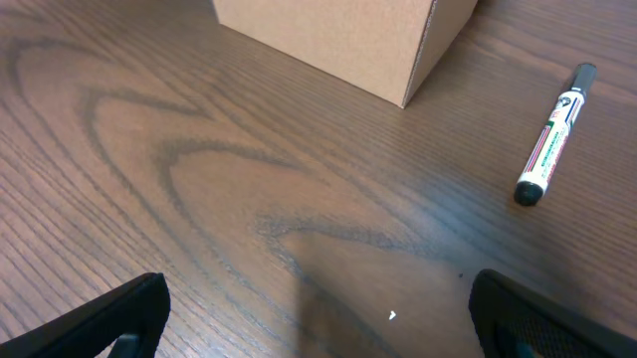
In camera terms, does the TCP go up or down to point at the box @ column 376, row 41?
Move the hand up.

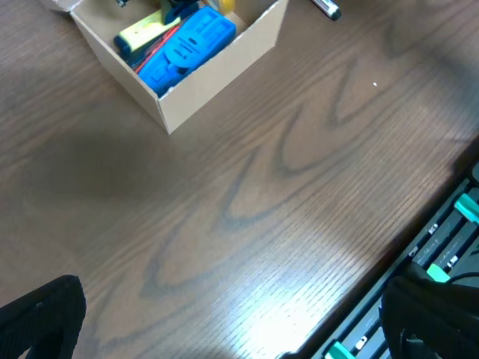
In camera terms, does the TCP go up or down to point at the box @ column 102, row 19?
Move the hand up.

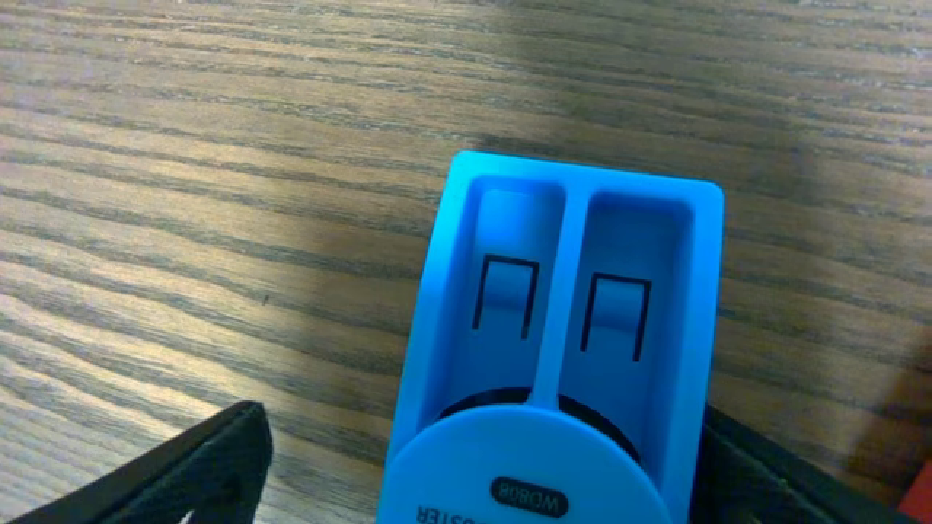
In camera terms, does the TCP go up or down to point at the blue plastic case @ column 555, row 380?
Move the hand up.

